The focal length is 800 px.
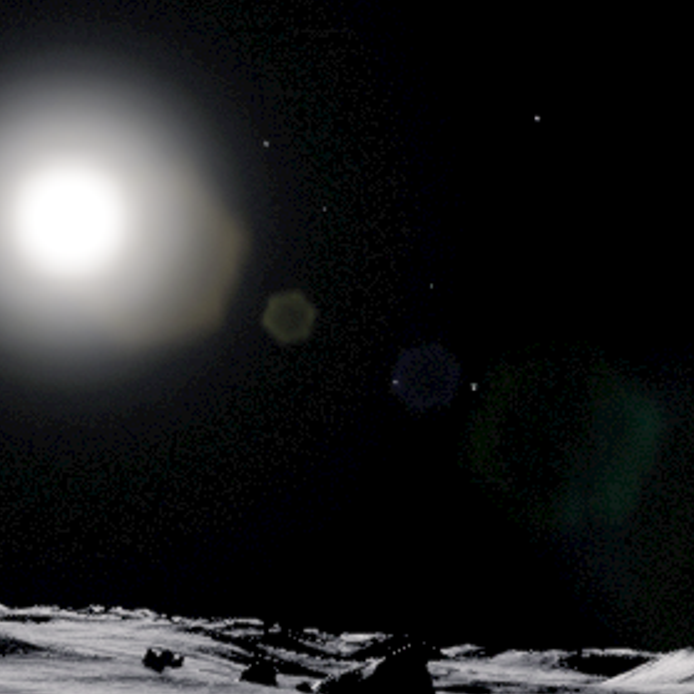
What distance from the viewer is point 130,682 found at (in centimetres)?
5966

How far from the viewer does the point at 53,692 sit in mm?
46715

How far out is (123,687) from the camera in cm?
5554

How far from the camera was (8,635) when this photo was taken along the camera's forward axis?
76.9 m
